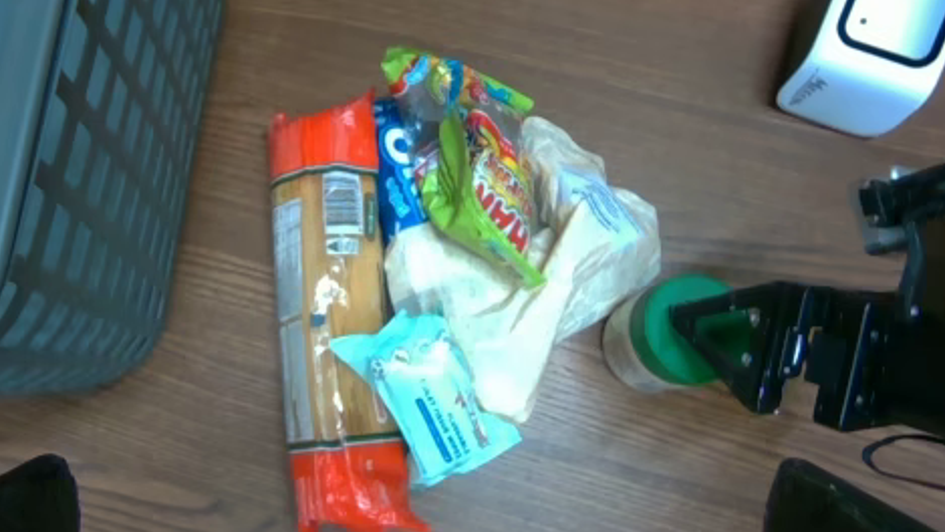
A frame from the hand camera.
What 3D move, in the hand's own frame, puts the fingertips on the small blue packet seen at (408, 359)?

Left: 0.1 inches, down: 6.0 inches, forward: 10.1 inches

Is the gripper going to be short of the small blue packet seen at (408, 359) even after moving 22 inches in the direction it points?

No

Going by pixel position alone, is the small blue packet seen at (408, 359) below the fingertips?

No

